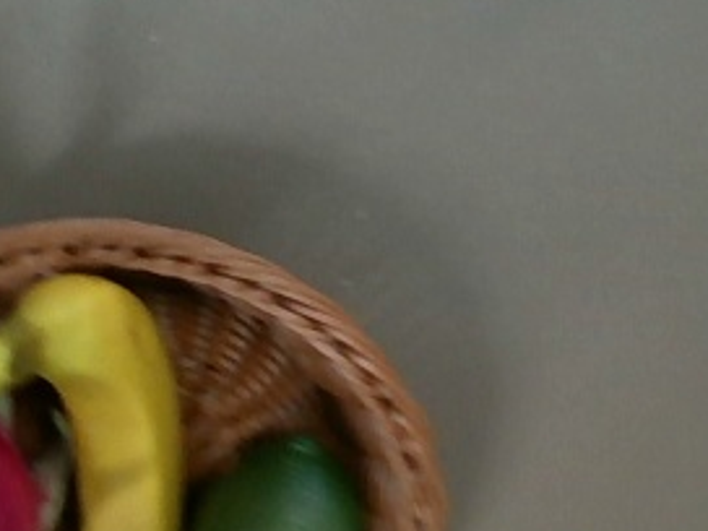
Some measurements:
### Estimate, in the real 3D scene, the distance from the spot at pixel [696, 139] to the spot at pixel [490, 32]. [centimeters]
9.7 centimeters

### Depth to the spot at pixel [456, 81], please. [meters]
0.389 meters

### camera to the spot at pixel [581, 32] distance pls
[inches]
15.3 inches

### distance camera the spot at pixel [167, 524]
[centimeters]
38.1 centimeters

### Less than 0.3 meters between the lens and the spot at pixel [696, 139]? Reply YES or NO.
NO

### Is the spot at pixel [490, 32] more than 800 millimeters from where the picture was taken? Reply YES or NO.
NO

